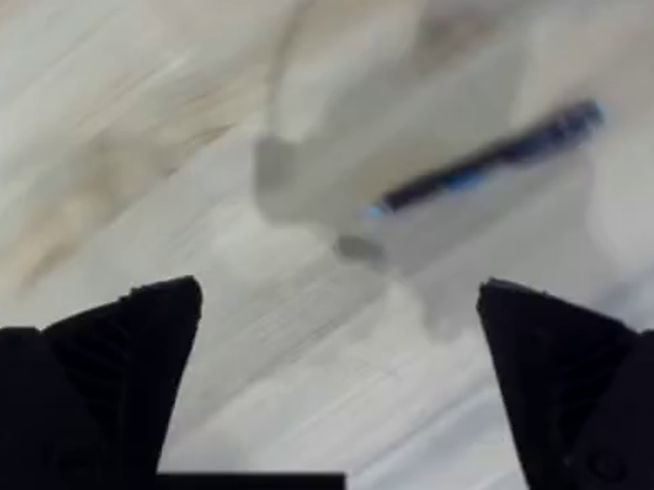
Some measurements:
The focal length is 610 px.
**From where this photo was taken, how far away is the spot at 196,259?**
379 millimeters

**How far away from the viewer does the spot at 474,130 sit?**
351 millimeters

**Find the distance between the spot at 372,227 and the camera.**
367 millimeters

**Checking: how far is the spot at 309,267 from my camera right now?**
375 millimeters

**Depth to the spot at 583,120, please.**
345 millimeters

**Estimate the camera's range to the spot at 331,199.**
365 millimeters

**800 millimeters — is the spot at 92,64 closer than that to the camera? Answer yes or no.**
yes

